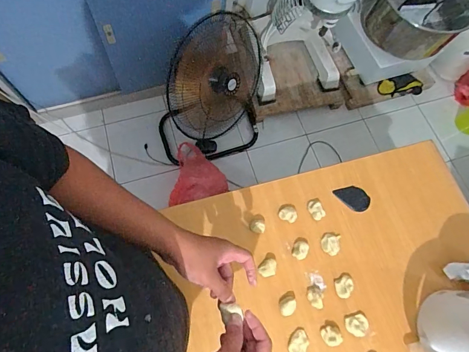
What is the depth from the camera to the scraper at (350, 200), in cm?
74.3
